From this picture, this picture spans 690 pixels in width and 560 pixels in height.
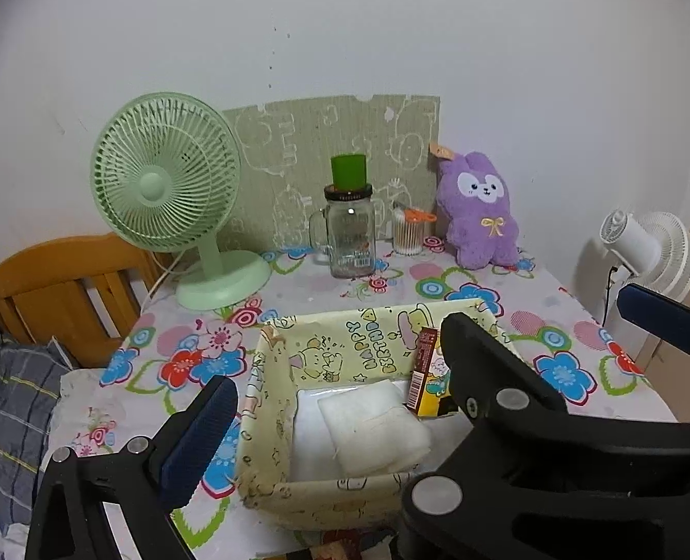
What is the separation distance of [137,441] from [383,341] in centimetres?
22.6

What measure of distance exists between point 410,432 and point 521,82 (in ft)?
2.107

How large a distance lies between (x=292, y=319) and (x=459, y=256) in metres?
0.342

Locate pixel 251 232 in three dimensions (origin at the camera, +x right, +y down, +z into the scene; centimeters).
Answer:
(-18.3, -9.2, 59.6)

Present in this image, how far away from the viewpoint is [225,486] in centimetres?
21.8

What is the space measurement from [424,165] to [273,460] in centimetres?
53.8

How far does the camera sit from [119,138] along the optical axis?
27.9 centimetres

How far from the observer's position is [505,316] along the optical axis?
384 millimetres

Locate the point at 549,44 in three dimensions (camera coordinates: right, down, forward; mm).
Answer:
(412, -499, 416)

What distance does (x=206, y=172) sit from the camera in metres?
0.330

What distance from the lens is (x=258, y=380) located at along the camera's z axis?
20.6 cm

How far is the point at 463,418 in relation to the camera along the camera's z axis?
254mm

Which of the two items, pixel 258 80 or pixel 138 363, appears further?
pixel 258 80

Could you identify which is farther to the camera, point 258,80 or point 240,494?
point 258,80

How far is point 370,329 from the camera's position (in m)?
0.266

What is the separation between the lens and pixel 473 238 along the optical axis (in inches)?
18.90

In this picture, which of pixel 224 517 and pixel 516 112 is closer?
pixel 224 517

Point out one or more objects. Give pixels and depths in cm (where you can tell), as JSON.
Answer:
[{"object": "purple plush bunny", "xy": [482, 211], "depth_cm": 47.7}, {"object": "green desk fan", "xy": [167, 170], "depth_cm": 30.8}, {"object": "small cartoon carton", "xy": [428, 376], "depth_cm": 23.5}, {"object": "white fan", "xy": [647, 248]}, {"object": "yellow cartoon-print fabric basket", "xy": [343, 345], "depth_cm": 27.0}, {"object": "folded white cloth", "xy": [374, 428], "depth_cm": 23.0}]
